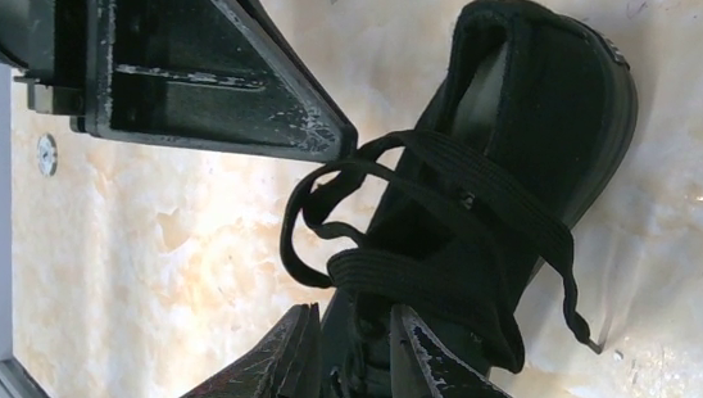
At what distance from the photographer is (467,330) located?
18.0 centimetres

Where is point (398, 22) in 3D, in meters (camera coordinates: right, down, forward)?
(0.022, -0.080, 0.258)

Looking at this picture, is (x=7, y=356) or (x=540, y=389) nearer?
(x=540, y=389)

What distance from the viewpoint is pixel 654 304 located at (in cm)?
18.8

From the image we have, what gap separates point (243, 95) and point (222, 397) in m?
0.13

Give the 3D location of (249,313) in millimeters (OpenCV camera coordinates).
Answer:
(-63, 71, 342)

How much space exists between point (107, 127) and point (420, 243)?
11.1 cm

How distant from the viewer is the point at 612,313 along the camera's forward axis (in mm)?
198

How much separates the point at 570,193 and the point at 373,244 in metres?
0.07

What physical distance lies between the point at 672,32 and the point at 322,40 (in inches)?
6.44

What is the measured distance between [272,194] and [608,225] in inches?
7.32

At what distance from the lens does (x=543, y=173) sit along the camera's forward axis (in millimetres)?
165

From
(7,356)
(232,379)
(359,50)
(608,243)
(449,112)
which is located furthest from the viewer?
(7,356)

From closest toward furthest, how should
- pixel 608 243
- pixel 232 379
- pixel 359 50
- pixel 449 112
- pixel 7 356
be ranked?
1. pixel 232 379
2. pixel 449 112
3. pixel 608 243
4. pixel 359 50
5. pixel 7 356

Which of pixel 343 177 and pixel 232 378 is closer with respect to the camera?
pixel 232 378

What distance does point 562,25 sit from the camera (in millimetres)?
162

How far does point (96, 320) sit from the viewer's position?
1.605ft

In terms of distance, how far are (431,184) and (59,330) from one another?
19.96 inches

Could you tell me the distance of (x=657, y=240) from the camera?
0.613 ft

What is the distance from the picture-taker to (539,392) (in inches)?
8.54

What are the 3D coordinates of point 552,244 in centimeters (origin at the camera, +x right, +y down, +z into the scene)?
(5.9, 1.3, 16.1)

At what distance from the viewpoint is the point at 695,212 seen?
17.9 cm
